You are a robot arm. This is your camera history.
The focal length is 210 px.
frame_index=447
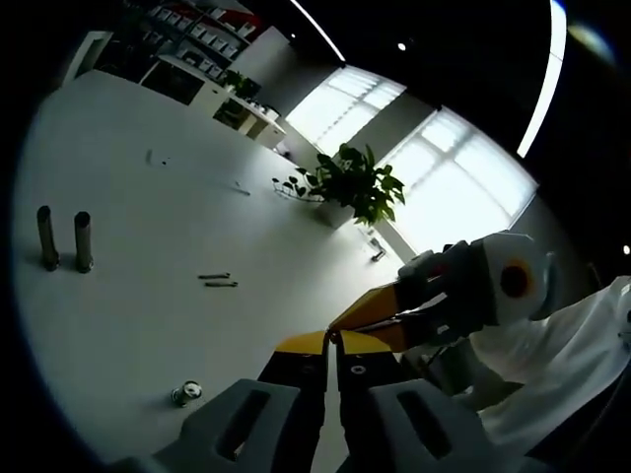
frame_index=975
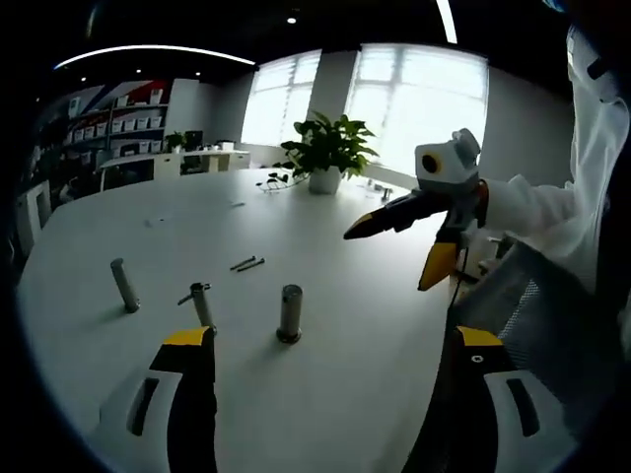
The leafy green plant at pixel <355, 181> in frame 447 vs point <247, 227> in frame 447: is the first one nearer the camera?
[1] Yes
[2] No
2
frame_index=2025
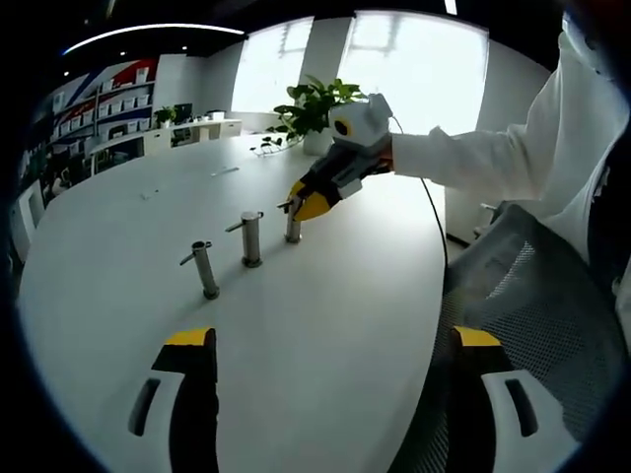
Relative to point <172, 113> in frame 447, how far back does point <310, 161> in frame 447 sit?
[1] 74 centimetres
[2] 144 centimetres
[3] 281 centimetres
3
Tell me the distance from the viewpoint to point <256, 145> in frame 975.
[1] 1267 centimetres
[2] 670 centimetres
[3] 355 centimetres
3
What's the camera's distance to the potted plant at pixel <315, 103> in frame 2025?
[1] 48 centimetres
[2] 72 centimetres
2
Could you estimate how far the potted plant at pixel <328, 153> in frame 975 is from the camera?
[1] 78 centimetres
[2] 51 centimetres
1
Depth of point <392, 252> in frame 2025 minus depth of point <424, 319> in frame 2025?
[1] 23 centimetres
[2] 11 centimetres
2
